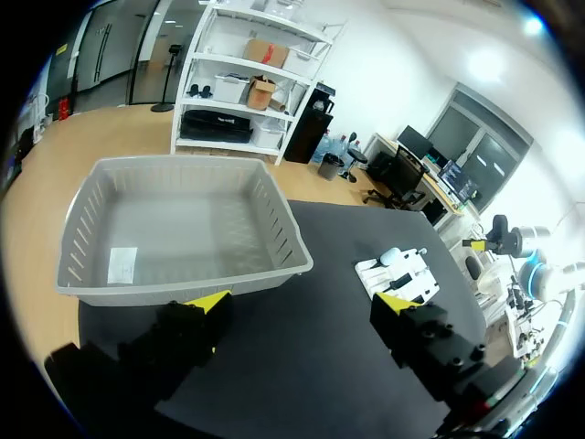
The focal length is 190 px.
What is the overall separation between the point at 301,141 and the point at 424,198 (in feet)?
5.51

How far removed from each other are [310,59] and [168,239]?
5.815ft

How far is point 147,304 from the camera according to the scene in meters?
0.17

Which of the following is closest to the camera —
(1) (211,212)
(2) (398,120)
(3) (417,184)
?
(1) (211,212)

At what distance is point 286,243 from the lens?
0.28 metres

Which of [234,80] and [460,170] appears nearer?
[234,80]

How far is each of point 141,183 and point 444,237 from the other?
313.8 centimetres

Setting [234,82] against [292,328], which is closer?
[292,328]

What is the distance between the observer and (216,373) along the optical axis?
156 millimetres

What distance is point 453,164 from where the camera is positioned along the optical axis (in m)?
1.86

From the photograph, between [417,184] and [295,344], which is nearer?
[295,344]

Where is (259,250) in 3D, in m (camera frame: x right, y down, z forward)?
(-0.071, 0.045, 0.318)

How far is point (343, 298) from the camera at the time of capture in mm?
309

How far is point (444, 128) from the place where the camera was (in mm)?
2261

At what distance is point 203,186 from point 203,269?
0.521 feet

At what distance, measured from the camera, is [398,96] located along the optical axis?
6.682 feet

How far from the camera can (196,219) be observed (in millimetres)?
302

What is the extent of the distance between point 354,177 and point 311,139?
830 millimetres

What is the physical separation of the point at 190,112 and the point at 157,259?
1817mm

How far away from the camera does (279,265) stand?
293 mm

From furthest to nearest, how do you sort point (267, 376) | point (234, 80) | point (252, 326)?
point (234, 80) → point (252, 326) → point (267, 376)

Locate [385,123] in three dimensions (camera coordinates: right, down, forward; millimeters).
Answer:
(1247, -1476, 2380)

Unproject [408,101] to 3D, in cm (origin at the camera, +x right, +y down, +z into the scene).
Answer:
(159.9, -181.6, 211.9)
